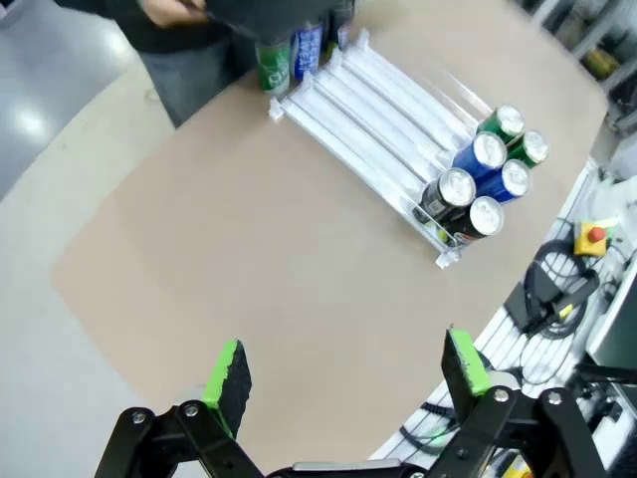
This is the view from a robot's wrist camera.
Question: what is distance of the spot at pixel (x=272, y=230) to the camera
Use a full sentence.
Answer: The camera's distance to the spot at pixel (x=272, y=230) comes out to 53.9 cm.

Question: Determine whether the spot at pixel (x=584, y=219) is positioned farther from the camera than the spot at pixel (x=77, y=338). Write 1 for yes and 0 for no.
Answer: 0

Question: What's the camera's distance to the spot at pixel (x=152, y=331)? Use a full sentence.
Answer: Along the camera's viewing axis, the spot at pixel (x=152, y=331) is 50.2 cm out.

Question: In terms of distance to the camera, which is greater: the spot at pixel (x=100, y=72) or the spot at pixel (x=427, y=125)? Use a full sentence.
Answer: For the spot at pixel (x=100, y=72) versus the spot at pixel (x=427, y=125), the deeper object is the spot at pixel (x=100, y=72).

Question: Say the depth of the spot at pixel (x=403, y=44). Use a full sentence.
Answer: In this image, the depth of the spot at pixel (x=403, y=44) is roughly 62.4 cm.

